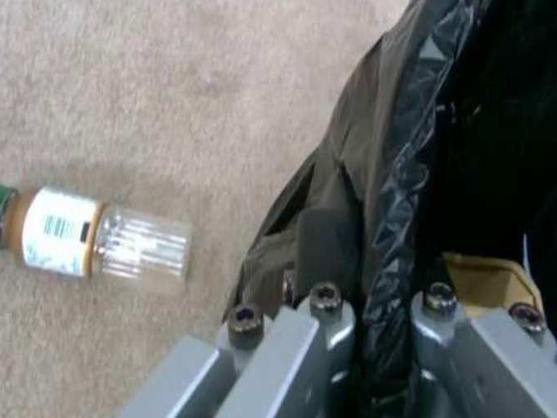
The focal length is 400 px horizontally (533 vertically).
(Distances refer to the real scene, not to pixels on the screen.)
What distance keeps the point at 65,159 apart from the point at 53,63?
85 mm

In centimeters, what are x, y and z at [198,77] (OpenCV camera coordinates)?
(-9.1, -11.3, 47.2)

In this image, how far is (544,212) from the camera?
20.6 cm

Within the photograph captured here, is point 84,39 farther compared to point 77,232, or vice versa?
point 84,39

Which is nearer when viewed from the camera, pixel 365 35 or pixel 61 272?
pixel 61 272

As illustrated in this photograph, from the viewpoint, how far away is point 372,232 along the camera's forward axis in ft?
0.307

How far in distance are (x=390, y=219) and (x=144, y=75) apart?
41.6cm

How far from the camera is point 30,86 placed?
0.419 m

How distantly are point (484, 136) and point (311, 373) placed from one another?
0.480 feet

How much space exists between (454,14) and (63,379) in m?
0.366

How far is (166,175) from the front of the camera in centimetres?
42.8

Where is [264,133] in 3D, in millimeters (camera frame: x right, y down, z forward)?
(-15, -67, 473)

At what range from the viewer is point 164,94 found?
0.454m

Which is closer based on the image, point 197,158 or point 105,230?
point 105,230

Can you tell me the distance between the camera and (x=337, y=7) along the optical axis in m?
0.570

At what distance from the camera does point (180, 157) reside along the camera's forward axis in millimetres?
437

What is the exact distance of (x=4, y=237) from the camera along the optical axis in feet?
1.119
